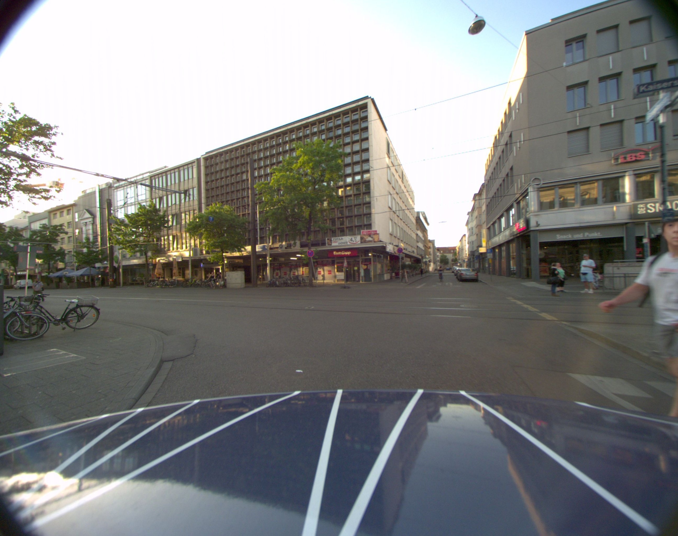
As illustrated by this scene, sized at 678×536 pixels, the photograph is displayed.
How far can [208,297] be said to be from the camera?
17601 millimetres

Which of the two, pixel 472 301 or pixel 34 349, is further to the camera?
pixel 472 301

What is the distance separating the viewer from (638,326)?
6.99 ft

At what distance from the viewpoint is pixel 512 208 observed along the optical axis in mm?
24492

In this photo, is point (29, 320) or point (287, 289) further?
point (287, 289)

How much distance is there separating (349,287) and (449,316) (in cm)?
1115

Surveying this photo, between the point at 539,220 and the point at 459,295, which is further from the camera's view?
the point at 539,220

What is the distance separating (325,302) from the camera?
12.9 m

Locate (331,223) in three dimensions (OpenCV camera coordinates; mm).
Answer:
(-913, -4855, 24830)

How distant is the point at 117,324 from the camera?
891 cm

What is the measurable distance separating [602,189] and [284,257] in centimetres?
3215

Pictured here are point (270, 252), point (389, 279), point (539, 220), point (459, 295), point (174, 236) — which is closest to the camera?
point (459, 295)

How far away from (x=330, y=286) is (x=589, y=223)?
64.0 ft

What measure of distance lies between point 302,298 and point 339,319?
22.9 feet

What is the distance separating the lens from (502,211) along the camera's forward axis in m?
27.0

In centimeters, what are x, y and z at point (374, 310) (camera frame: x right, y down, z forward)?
(145, 164, 998)

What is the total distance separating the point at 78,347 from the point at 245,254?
21158 mm

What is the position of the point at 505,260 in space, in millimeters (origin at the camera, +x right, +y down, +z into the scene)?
(19556, -1222, 28210)

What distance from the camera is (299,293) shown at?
1728 centimetres

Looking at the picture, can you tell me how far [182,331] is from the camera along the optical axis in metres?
7.31

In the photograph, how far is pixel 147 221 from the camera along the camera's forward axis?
2936 centimetres

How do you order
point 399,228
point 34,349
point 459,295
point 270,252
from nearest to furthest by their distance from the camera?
1. point 34,349
2. point 459,295
3. point 270,252
4. point 399,228

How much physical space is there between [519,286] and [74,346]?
73.7 ft
